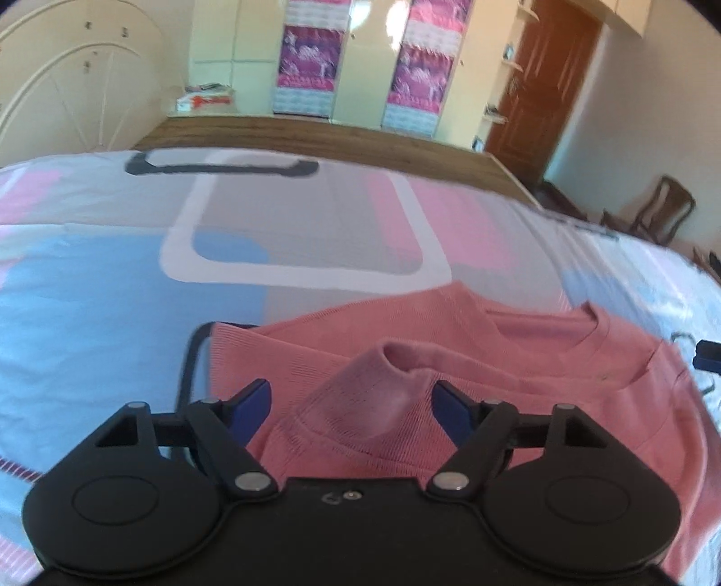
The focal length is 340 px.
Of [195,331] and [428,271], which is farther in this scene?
[428,271]

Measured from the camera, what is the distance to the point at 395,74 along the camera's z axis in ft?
6.077

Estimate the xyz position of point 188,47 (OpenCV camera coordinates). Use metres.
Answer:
(-1.070, -1.657, 1.454)

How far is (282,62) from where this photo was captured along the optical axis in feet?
5.619

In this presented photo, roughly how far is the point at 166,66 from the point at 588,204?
11.488 feet

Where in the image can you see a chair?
[657, 211]

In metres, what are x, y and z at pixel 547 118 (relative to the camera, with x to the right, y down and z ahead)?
(1.904, -1.867, 2.536)

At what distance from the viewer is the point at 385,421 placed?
15.8cm

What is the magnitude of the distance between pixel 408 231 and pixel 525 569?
1.036 feet

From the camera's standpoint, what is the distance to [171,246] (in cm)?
25.0

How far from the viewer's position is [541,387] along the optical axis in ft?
0.695

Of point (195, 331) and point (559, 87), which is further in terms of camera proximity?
point (559, 87)

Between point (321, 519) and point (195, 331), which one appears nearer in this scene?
point (321, 519)

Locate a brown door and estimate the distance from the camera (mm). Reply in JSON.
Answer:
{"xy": [541, 80], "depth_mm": 2241}

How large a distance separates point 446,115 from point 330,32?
40.30 inches

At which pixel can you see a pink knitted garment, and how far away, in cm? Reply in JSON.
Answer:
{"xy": [517, 360], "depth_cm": 23.3}

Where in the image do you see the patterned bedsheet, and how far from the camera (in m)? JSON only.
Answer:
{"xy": [293, 235], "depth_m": 0.287}

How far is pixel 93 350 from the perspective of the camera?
0.563ft

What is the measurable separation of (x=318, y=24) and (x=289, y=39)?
0.676 feet

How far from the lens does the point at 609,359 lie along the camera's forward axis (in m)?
0.250

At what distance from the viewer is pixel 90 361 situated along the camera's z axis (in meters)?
0.166
